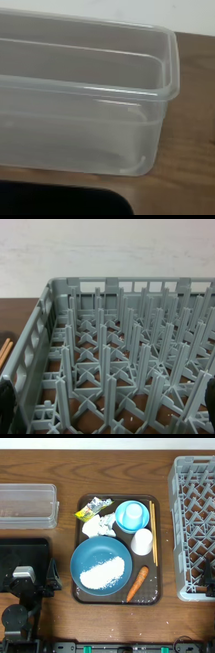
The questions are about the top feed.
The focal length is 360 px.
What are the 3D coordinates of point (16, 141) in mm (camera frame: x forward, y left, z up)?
(313, 75, -28)

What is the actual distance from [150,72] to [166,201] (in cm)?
14.0

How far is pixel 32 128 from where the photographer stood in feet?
0.984

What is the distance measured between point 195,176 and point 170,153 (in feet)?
0.121

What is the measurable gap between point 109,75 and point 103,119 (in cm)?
12.3

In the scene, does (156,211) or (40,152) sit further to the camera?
(40,152)

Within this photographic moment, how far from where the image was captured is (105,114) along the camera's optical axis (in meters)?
0.280

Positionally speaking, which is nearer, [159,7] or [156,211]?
[156,211]

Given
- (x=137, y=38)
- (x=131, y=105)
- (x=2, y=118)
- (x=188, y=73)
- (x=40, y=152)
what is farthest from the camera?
(x=188, y=73)

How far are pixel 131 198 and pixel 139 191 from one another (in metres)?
0.011

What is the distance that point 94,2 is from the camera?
1.950 feet

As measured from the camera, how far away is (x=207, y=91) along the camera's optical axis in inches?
17.75

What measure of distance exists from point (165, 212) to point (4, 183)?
5.04 inches

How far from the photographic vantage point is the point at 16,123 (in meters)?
0.298

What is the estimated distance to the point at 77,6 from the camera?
1.978ft

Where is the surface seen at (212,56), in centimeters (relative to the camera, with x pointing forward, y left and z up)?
(53.5, -16.2, 7.8)

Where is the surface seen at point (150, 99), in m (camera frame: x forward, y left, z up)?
(0.265, -0.032, 0.006)

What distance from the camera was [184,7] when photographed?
57.5 centimetres

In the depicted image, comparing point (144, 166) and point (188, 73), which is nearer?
point (144, 166)

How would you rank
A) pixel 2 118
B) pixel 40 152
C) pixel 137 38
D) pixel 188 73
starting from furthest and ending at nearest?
pixel 188 73 → pixel 137 38 → pixel 40 152 → pixel 2 118

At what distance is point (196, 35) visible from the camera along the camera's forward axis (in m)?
0.595

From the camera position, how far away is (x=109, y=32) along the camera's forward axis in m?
0.374

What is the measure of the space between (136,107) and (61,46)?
151 millimetres
